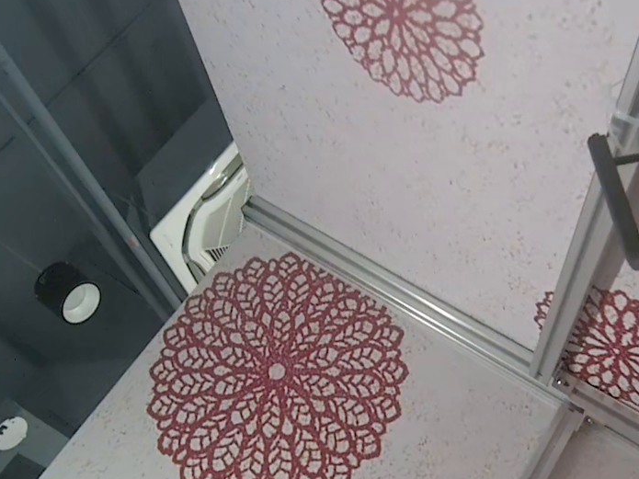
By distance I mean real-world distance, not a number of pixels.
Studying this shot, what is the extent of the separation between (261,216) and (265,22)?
0.38m

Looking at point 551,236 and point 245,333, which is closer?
point 551,236

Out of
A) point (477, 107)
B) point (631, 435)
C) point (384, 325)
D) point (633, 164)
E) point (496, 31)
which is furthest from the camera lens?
point (384, 325)

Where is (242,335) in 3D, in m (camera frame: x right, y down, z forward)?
(-0.115, 0.139, 0.939)

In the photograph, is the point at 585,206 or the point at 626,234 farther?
the point at 585,206

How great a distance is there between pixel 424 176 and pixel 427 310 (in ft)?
0.79

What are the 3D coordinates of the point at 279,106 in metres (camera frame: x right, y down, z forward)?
(-0.045, -0.146, 0.800)

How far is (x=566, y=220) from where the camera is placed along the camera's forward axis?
0.60 meters

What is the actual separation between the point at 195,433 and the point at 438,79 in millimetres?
559

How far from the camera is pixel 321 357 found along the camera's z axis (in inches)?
35.20

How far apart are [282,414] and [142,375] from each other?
0.23 meters

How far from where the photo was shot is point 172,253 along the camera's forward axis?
115.57 inches

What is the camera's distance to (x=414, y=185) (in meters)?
0.72

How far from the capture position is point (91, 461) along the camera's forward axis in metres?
0.87

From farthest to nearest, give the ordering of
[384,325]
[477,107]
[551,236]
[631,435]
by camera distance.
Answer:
[384,325] → [631,435] → [551,236] → [477,107]

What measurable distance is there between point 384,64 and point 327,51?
7.0 centimetres

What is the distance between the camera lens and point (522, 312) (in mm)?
757

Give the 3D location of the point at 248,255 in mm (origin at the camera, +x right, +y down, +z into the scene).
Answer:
(-111, 30, 1021)

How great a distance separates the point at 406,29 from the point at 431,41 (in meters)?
0.03

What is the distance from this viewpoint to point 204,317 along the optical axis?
969 mm

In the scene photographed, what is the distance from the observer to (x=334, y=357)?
2.920ft

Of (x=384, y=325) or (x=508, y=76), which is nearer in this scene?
(x=508, y=76)

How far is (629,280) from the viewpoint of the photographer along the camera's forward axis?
600mm
